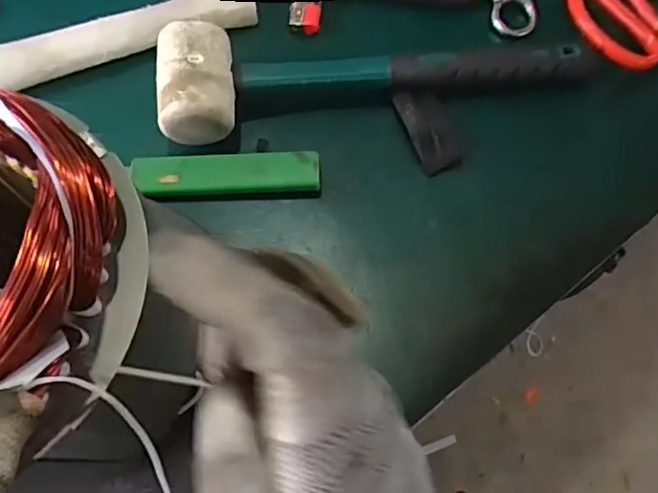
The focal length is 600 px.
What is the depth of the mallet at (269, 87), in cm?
38.5
